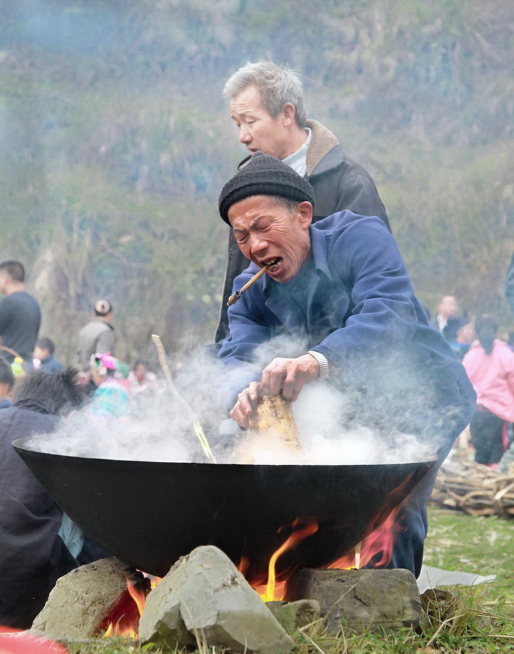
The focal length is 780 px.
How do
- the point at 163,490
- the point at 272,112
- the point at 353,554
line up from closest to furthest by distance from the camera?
1. the point at 163,490
2. the point at 353,554
3. the point at 272,112

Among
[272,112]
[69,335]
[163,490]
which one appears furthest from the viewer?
[69,335]

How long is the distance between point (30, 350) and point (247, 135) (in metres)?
3.66

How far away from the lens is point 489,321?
755 cm

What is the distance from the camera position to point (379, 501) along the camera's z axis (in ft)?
7.32

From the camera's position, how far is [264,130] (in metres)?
3.61

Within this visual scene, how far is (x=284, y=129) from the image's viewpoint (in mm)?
3637

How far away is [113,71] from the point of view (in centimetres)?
1917

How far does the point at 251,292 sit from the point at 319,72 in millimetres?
17781

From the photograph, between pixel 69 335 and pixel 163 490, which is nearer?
pixel 163 490

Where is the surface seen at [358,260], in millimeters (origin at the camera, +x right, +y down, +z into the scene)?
(348, -228, 2678)

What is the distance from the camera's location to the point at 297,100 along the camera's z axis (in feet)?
12.0

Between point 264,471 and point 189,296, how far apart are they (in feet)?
46.6

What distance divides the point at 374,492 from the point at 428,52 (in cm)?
2054

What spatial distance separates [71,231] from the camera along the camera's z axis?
16547mm

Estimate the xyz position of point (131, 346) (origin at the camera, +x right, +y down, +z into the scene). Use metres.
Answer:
(-2.30, 0.35, 14.31)

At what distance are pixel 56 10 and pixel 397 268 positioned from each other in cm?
1655

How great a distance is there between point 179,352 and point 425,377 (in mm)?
1177

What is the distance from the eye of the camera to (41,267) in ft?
50.5

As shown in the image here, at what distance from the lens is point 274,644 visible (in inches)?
77.6

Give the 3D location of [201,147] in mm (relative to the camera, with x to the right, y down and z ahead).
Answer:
(-1262, -4082, 17797)

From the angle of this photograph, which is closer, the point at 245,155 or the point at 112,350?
the point at 112,350

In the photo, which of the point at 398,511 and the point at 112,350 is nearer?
the point at 398,511
